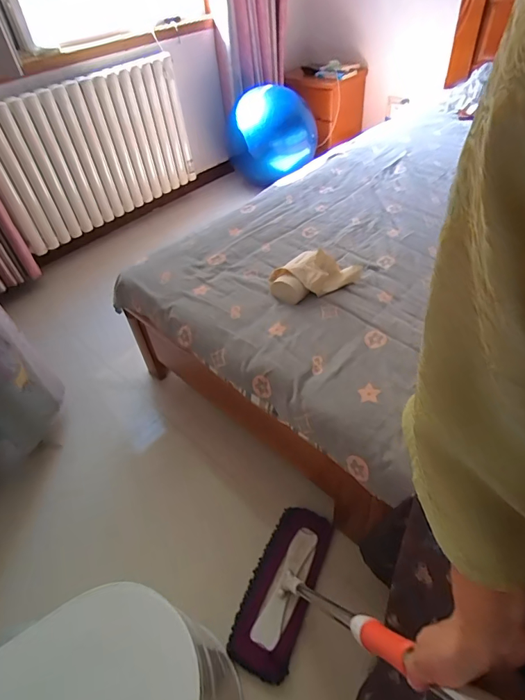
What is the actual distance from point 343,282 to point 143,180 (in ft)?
5.86

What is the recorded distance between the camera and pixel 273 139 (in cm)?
231.6

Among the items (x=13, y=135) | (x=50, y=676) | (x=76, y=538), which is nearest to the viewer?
(x=50, y=676)

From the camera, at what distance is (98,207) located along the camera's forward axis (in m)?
2.28

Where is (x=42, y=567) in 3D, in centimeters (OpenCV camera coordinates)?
(-66.9, 66.1, 123.6)

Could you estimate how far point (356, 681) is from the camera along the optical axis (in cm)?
113.8

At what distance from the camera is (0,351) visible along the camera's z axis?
114.6cm

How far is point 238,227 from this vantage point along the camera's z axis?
1.41 meters

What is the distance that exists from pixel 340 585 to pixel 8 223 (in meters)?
2.07

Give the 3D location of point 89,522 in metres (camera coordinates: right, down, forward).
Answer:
(-0.574, 0.571, 1.347)

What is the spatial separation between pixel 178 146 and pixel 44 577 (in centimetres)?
239.1

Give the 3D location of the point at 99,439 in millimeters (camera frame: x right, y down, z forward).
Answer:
(-597, 330, 1491)

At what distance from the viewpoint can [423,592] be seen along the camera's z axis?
1.738ft

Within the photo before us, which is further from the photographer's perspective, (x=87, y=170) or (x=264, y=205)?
(x=87, y=170)

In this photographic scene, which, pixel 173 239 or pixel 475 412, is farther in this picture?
pixel 173 239

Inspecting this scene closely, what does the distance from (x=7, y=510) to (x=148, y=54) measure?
2165 millimetres

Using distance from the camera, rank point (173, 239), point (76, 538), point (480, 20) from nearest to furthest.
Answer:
point (76, 538)
point (480, 20)
point (173, 239)

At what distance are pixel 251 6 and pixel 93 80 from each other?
988 millimetres

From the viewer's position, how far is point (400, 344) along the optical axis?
949mm

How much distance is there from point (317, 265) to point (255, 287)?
188 mm

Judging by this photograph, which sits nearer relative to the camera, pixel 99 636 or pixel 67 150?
pixel 99 636

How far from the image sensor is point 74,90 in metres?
1.87

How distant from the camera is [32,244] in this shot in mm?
2082
